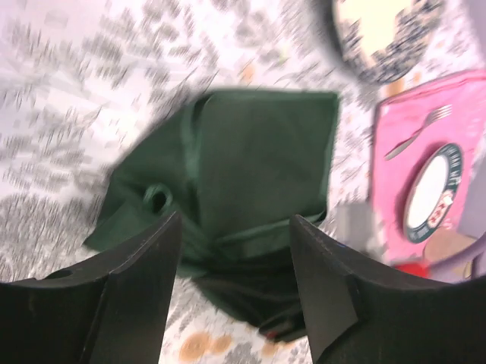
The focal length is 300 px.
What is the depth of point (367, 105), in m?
0.39
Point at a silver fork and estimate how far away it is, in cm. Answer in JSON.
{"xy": [441, 113], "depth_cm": 49.8}
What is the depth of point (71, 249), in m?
0.23
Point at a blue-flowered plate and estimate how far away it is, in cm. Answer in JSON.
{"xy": [383, 34], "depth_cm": 34.8}
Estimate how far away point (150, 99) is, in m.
0.23
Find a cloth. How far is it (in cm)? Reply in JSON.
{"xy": [402, 114], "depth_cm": 43.0}
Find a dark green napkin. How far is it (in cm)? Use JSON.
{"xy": [238, 162], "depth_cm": 29.2}
